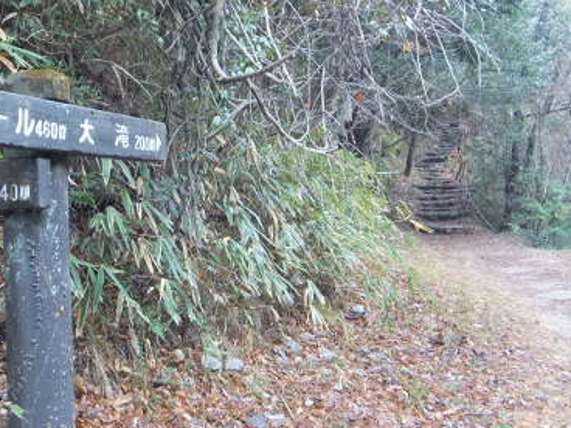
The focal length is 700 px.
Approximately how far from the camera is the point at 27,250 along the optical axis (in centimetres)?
250

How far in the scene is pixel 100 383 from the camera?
3655 mm

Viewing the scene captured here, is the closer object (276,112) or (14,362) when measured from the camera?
(14,362)

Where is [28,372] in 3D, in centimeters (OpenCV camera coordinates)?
(-95, 59, 254)

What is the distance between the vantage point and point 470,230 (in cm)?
1698

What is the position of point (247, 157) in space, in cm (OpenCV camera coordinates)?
(-29, -43, 527)

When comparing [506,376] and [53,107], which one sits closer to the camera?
[53,107]

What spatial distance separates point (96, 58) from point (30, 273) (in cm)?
220

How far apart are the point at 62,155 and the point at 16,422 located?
3.29ft

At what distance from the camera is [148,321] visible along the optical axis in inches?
152

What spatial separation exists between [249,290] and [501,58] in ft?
33.6

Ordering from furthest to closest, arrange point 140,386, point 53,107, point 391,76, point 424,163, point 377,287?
point 424,163
point 391,76
point 377,287
point 140,386
point 53,107

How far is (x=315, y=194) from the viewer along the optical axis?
20.9 ft

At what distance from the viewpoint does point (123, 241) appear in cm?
396

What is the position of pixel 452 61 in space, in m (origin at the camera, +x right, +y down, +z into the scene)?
(2.76, -2.55, 11.63)

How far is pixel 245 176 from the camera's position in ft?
17.6

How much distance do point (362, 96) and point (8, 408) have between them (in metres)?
4.92

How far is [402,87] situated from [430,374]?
727 cm

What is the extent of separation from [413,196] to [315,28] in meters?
11.3

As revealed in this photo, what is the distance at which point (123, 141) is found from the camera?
277 cm

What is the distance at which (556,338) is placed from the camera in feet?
23.8

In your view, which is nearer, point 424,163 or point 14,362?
point 14,362

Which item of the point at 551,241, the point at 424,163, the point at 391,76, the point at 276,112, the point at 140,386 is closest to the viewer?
the point at 140,386
